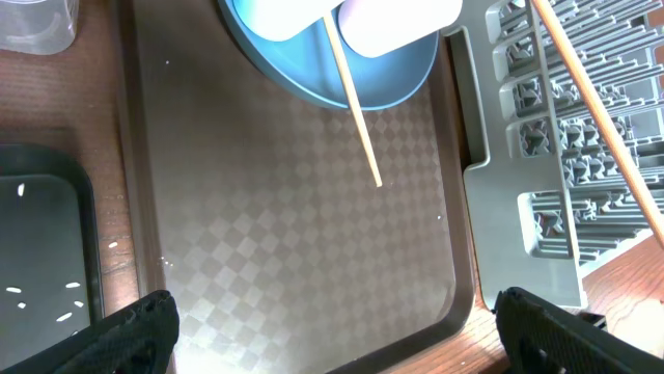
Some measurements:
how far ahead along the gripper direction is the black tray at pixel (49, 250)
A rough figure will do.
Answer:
around 8 cm
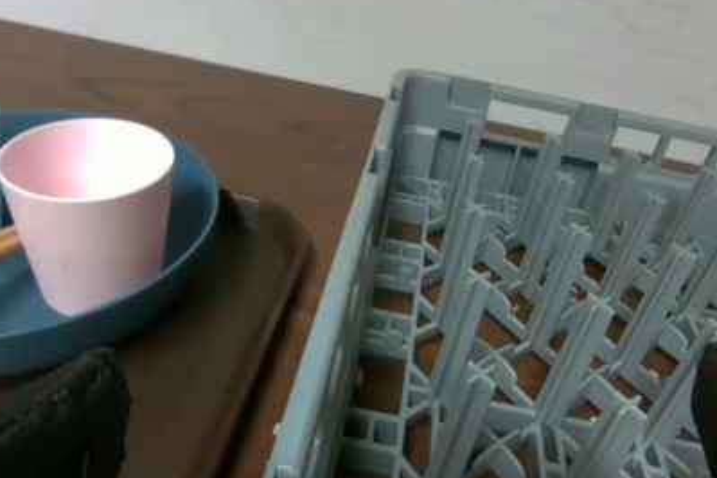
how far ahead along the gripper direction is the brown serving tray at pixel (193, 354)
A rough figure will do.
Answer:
around 16 cm
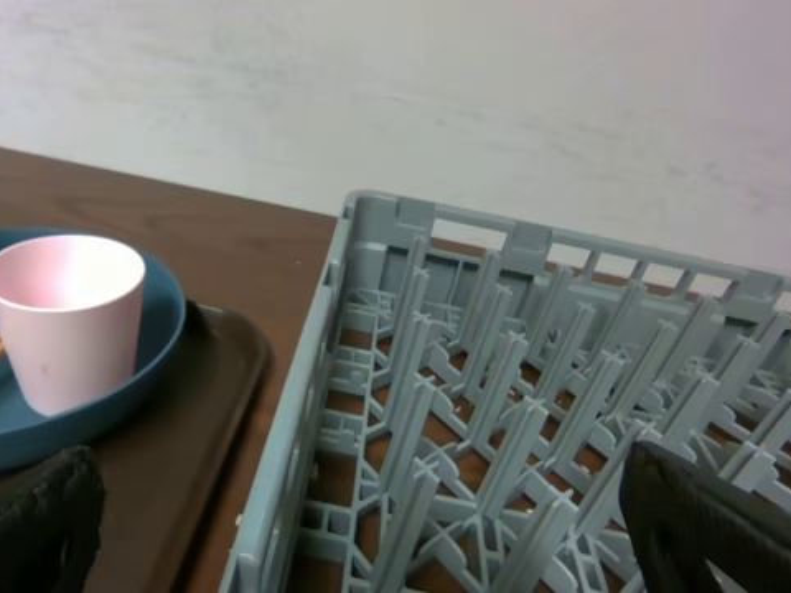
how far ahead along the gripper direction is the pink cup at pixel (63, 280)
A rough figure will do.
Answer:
around 21 cm
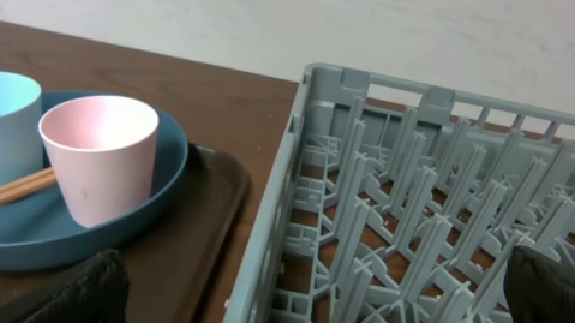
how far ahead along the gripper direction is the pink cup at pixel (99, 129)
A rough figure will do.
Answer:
around 21 cm
